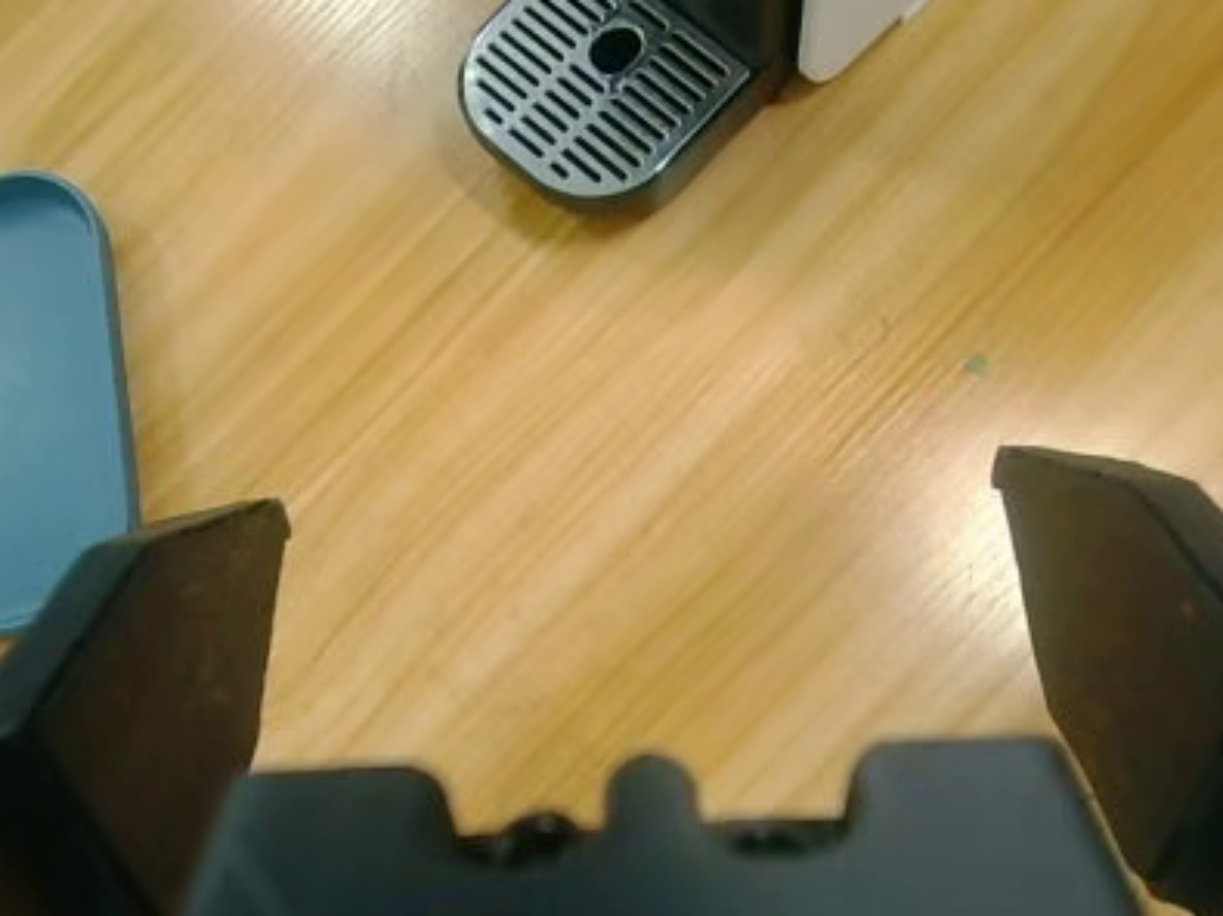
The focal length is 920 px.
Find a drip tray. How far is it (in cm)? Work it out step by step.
Pixel: (596, 88)
Opposite edges: (497, 16), (692, 163)
Size in the image = sqrt((692 - 497)^2 + (163 - 16)^2) = 244 px
Physical size ≈ 8.5 cm
Distance from the camera = focal length * physical size / size in the image = 920 * 8.5 / 244 = 32.0 cm
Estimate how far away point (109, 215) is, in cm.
34.3
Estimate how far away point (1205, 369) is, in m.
0.30
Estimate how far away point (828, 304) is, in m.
0.31
